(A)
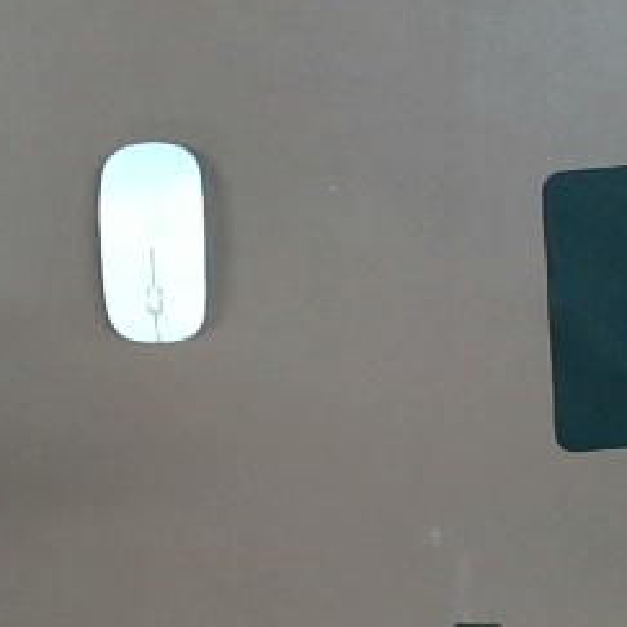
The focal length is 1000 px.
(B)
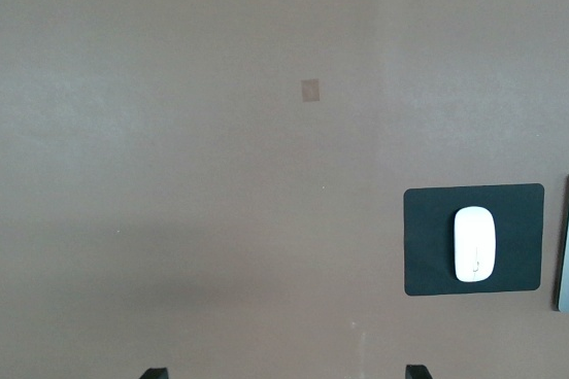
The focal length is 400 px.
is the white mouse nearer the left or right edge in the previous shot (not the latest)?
Left
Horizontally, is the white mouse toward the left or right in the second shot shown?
Right
